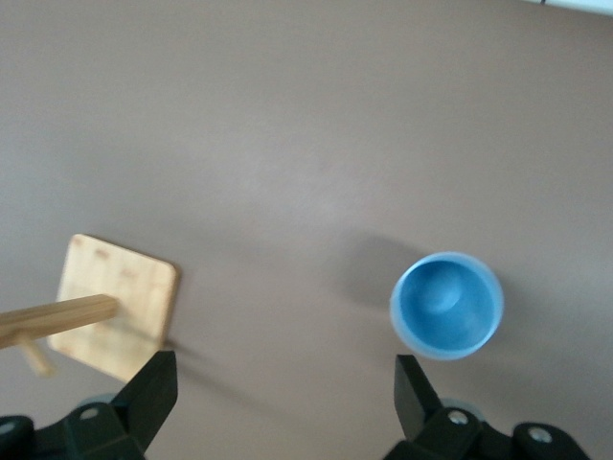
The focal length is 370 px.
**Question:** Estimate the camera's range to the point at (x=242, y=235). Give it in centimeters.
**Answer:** Estimated at 43.7 cm.

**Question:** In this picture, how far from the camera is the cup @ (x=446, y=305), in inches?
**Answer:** Maybe 15.0 in.

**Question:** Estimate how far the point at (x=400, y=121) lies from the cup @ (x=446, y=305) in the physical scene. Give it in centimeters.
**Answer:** It comes to 19.8 cm.

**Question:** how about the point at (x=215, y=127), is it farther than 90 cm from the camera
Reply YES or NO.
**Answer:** NO

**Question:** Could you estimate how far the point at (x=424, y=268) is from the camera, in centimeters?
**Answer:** About 38.4 cm.

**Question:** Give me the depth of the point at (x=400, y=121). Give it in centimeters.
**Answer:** Around 39.4 cm.

